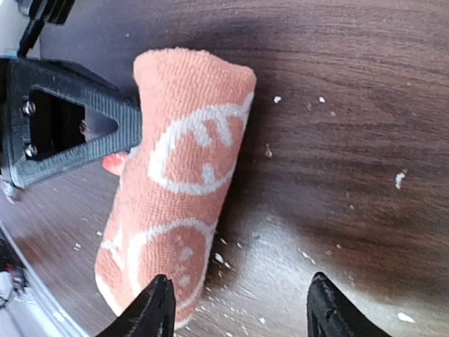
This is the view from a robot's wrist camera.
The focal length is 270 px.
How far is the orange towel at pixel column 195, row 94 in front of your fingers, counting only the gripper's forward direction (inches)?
1.4in
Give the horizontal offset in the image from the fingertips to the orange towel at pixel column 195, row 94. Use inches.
left by 0.6in
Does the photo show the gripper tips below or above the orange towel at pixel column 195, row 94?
below
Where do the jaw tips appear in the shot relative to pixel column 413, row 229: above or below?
below
